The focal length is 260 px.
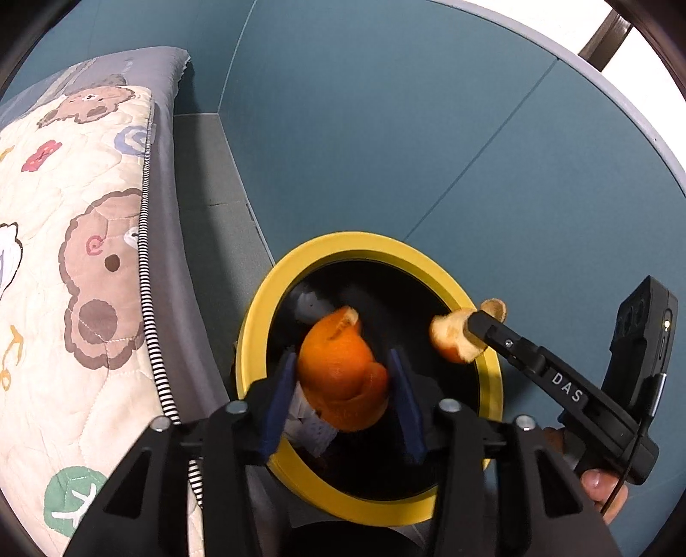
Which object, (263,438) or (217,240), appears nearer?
(263,438)

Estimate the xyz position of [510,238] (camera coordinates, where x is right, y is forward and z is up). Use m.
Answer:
(0.209, 0.276, 0.066)

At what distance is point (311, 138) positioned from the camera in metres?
0.552

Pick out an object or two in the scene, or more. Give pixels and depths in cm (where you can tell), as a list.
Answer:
- yellow-rimmed bin (257, 326): 16.8 cm
- large orange peel (343, 363): 10.1 cm
- cartoon bear quilt (64, 257)

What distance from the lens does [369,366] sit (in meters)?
0.105

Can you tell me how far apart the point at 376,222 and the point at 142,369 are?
1.365 feet

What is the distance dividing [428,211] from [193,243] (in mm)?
750

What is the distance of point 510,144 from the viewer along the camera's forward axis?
0.238 m

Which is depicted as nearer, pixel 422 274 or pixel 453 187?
pixel 422 274

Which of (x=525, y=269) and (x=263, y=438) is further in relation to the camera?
(x=525, y=269)

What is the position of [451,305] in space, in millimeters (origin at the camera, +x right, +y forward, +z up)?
(128, 294, -16)

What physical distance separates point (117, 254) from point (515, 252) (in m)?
0.426

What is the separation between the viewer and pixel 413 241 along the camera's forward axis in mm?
403

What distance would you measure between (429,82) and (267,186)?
0.629 m

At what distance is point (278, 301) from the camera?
0.187 m

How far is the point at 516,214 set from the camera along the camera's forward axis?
0.860 ft

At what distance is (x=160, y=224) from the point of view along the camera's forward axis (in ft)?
0.847

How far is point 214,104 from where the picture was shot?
45.04 inches
